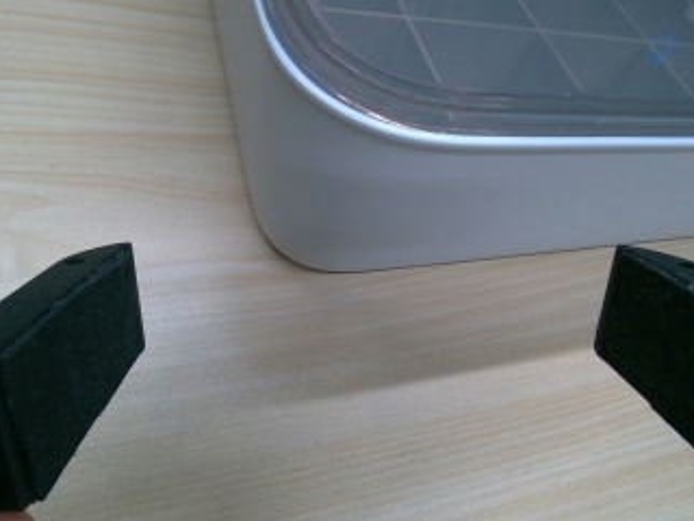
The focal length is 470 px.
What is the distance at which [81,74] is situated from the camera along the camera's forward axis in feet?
0.611

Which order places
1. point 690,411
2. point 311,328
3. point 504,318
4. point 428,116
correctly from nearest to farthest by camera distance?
point 690,411 < point 428,116 < point 311,328 < point 504,318

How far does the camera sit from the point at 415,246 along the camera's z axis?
0.166 meters

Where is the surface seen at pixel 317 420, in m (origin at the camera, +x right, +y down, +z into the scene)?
(-0.009, 0.050, 0.147)

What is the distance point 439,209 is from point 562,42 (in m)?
0.107

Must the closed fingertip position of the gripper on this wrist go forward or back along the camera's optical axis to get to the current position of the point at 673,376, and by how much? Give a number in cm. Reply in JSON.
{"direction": "back", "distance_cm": 3.6}

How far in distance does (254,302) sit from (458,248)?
7.7 cm

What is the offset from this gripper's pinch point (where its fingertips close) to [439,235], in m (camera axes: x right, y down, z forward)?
(0.024, -0.010, 0.049)

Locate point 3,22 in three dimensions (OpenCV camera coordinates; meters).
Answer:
(-0.141, -0.097, 0.188)

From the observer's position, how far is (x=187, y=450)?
0.132m

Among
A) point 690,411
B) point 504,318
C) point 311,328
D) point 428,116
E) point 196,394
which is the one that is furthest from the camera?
point 504,318

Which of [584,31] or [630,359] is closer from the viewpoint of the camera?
[630,359]

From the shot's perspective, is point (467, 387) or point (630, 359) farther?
point (467, 387)

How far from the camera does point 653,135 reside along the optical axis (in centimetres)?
13.3

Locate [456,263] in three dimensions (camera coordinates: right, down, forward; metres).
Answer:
(0.045, 0.001, 0.195)

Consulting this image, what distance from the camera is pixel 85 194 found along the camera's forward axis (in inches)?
6.35

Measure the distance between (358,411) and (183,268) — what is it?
0.076 metres

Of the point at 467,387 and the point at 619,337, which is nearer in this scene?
the point at 619,337

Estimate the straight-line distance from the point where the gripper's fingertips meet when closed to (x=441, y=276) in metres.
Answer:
0.083

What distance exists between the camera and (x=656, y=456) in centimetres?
17.7

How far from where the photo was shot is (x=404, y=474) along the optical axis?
5.77 inches

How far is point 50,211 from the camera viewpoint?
154 mm

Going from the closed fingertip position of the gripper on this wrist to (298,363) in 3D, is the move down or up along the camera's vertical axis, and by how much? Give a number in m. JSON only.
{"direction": "down", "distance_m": 0.032}

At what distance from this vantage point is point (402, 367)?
16.5 centimetres

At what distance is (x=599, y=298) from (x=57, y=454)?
21.0 centimetres

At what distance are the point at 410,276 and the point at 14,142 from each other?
15.3cm

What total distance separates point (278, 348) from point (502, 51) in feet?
0.442
